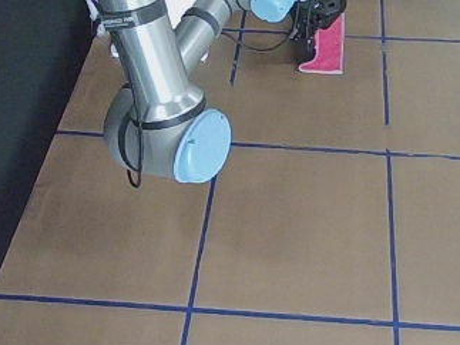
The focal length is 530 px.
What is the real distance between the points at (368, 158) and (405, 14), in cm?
53.2
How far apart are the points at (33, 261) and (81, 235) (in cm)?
10.4
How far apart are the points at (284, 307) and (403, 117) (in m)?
0.564
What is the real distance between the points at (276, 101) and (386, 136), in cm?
28.7
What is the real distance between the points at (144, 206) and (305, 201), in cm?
35.3
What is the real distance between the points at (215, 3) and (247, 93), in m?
0.341
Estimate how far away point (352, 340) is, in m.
0.988
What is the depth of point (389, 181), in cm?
119.1
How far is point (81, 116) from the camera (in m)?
1.296
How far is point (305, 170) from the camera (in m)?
1.209
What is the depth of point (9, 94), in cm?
121.3
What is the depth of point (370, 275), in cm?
106.1
